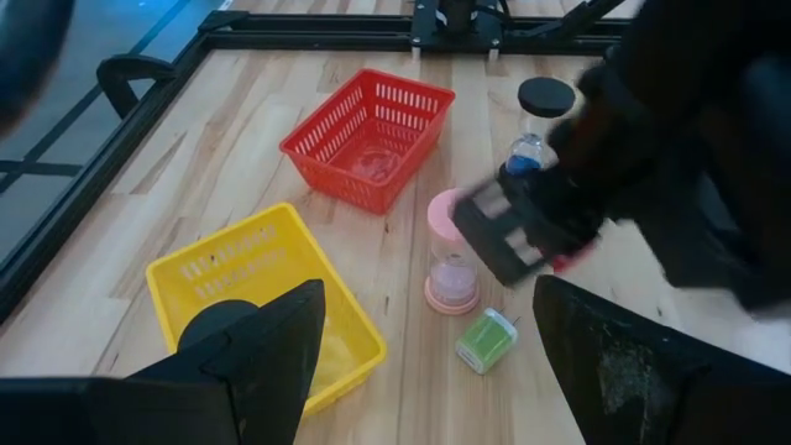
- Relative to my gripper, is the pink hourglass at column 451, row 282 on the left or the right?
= right
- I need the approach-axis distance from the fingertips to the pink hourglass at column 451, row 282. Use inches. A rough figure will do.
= 7
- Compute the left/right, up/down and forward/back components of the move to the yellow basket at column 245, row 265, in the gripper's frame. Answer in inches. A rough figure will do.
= 5 left; 3 down; 8 forward
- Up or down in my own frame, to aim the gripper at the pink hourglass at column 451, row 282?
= down
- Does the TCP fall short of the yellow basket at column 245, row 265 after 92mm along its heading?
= Yes.
